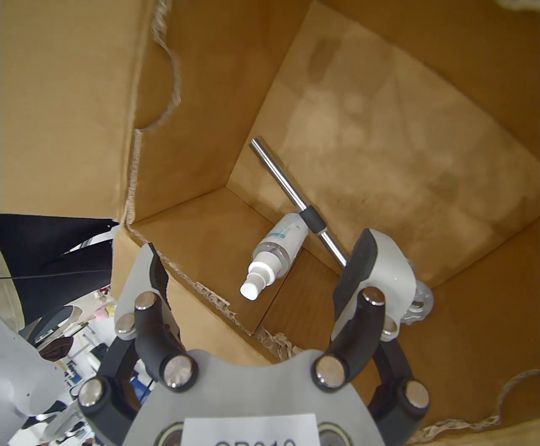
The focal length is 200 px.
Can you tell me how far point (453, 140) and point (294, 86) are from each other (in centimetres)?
16.5

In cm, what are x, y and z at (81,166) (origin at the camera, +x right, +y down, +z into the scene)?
(-12.7, -3.7, 13.5)

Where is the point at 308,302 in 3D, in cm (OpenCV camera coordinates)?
(4.4, 8.9, 22.1)

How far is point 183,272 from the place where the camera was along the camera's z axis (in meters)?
0.18

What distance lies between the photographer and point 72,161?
131 mm

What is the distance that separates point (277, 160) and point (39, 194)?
21.9 centimetres

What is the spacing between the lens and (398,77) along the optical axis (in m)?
0.18

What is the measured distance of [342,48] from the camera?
18.9 centimetres

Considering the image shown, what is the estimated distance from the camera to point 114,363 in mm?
71

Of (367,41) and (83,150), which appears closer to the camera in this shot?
(83,150)

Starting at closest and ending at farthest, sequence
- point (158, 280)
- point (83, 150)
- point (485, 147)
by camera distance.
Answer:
point (158, 280), point (83, 150), point (485, 147)

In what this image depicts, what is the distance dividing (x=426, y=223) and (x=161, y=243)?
0.875ft

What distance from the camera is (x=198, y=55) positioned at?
131mm

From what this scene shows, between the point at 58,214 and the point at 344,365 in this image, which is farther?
the point at 58,214

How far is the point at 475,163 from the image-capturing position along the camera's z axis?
7.02 inches

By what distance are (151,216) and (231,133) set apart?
121 millimetres

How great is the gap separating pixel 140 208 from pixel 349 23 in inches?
10.11

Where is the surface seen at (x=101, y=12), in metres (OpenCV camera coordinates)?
(-0.081, -0.102, 0.088)

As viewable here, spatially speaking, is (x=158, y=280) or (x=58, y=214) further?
(x=58, y=214)

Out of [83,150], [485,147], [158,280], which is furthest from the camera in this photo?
[485,147]

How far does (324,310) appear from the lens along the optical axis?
22.4 cm

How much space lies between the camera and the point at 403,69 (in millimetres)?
176

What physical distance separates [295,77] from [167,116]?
148 millimetres
